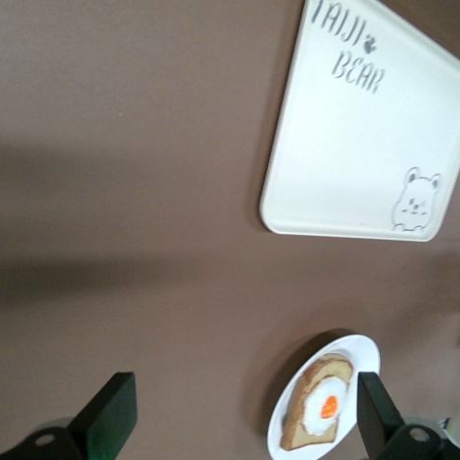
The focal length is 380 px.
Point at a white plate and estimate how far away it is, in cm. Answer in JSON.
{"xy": [358, 348], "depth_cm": 57.6}
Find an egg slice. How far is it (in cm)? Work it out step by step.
Position in the image: (325, 400)
Edge pixels: (308, 433), (336, 377)
Apparent size = sqrt((336 - 308)**2 + (433 - 377)**2) = 63 px
True size ~ 8.9 cm
Depth = focal length * true size / apparent size = 380 * 8.9 / 63 = 53.7 cm
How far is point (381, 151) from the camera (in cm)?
49.3
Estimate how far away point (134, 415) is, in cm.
15.0
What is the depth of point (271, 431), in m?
0.508
